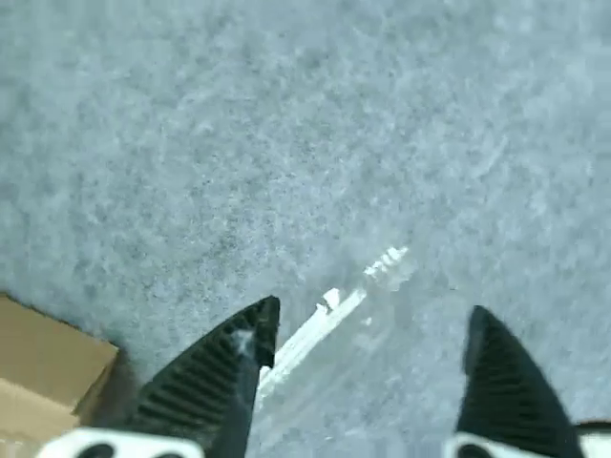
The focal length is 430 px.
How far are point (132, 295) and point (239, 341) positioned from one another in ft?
0.35

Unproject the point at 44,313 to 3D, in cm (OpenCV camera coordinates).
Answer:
(-12.4, 3.8, 19.6)

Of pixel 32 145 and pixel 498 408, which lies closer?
pixel 498 408

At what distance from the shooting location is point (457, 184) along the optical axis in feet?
0.54

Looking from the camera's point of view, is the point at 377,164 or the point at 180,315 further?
the point at 180,315

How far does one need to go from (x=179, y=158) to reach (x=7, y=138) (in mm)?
68

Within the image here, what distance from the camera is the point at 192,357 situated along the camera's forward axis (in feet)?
0.32

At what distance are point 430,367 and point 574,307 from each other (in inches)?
2.59

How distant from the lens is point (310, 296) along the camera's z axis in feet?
0.61

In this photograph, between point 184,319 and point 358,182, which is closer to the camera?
point 358,182

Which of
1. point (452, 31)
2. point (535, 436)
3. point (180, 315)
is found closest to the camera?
point (535, 436)

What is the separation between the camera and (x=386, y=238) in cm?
17.4

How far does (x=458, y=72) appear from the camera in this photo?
150mm

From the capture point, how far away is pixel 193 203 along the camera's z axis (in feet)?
0.57

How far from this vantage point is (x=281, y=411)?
0.696 ft

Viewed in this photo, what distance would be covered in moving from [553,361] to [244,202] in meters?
0.15

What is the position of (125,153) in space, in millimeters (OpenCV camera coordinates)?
(-74, -30, 167)

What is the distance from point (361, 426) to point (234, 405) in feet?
0.47

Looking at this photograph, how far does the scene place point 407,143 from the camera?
160 mm

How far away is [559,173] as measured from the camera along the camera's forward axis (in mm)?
161

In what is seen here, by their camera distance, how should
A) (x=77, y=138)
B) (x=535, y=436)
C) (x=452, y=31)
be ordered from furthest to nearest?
(x=77, y=138) > (x=452, y=31) > (x=535, y=436)

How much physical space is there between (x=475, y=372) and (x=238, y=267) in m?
0.11

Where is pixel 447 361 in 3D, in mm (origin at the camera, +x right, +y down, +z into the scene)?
(59, 59, 195)
